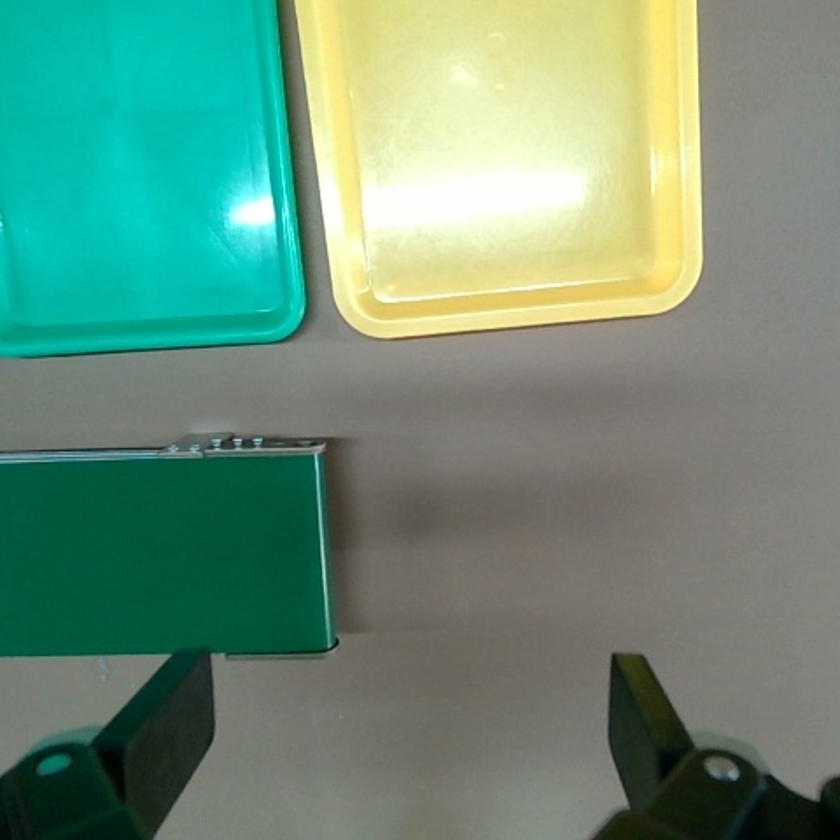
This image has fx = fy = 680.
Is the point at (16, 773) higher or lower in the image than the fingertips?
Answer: Lower.
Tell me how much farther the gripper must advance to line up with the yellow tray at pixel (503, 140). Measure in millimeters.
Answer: ~352 millimeters.
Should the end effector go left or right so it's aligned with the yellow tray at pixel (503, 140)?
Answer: Right.
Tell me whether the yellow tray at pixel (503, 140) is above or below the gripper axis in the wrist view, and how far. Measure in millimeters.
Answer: 224 millimeters up.
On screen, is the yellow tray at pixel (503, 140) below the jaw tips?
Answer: No.
